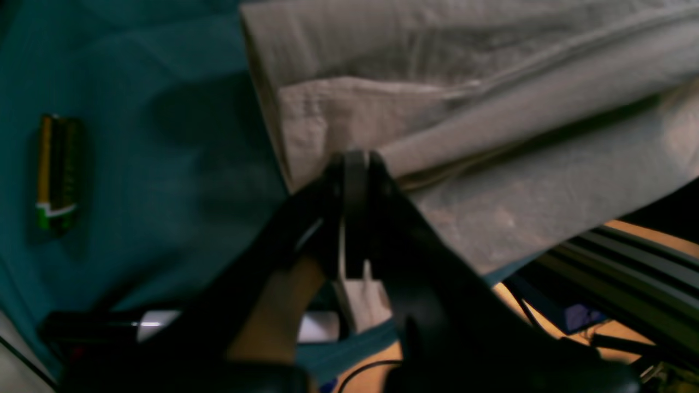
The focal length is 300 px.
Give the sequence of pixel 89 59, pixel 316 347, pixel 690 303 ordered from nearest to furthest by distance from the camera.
pixel 89 59, pixel 316 347, pixel 690 303

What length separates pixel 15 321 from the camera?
0.487 ft

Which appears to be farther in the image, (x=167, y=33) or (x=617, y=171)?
(x=617, y=171)

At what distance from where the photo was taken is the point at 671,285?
0.765 feet

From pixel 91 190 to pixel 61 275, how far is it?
0.159ft

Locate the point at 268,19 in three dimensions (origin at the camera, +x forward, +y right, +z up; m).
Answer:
(0.129, -0.038, 0.079)

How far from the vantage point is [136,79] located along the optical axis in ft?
0.437

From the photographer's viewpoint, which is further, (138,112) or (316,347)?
(316,347)

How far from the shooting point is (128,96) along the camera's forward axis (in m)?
0.134

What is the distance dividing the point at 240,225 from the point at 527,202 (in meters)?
0.169

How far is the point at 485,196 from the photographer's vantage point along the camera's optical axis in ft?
0.581

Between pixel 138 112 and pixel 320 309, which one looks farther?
pixel 320 309

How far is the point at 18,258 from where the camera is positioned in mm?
142

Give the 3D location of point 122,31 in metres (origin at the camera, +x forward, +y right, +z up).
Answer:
(0.128, -0.102, 0.074)

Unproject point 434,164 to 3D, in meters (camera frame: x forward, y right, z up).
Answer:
(0.154, 0.041, 0.018)

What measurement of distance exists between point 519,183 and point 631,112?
0.276 ft

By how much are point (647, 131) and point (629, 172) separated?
27mm

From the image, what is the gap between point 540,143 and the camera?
0.573 ft

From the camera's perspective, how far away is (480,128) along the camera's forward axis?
0.494ft

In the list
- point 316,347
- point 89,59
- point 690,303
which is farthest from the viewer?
point 690,303

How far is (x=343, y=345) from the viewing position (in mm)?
170

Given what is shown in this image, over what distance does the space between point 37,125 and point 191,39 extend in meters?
0.079

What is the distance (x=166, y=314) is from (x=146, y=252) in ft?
0.111
